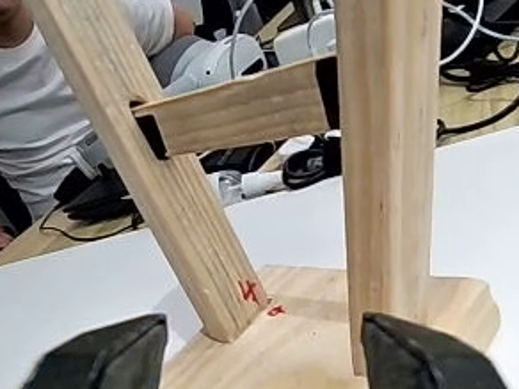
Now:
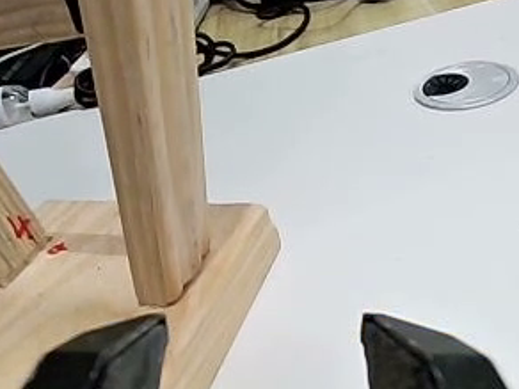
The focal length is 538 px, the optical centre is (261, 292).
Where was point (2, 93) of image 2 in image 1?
[219, 177]
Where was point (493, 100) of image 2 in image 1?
out of view
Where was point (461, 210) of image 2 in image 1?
out of view
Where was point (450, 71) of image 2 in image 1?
out of view
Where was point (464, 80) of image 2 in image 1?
out of view
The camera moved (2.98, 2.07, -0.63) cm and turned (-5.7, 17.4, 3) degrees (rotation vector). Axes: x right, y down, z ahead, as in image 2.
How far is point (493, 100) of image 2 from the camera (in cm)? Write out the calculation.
Same point in image 1: out of view, so can't triangulate
Depth: about 30.9 cm
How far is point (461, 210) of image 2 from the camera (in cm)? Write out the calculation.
Same point in image 1: out of view, so can't triangulate
Depth: about 25.0 cm
